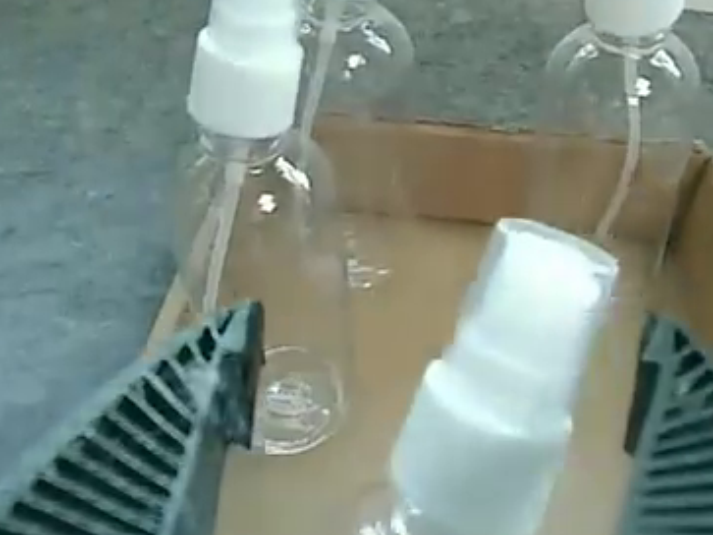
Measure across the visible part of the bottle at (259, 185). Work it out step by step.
Actual size ≈ 3.7 cm
Edges: (180, 194), (330, 177)
Apparent size = sqrt((330 - 180)^2 + (194 - 177)^2) = 151 px
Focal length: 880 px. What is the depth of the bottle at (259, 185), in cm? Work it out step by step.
Distance = focal length * actual size / apparent size = 880 * 3.7 / 151 = 21.6 cm
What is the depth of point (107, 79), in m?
0.386
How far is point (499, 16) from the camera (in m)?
0.409
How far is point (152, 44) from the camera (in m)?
0.406
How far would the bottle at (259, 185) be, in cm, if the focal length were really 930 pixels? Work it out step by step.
Distance = focal length * actual size / apparent size = 930 * 3.7 / 151 = 22.8 cm
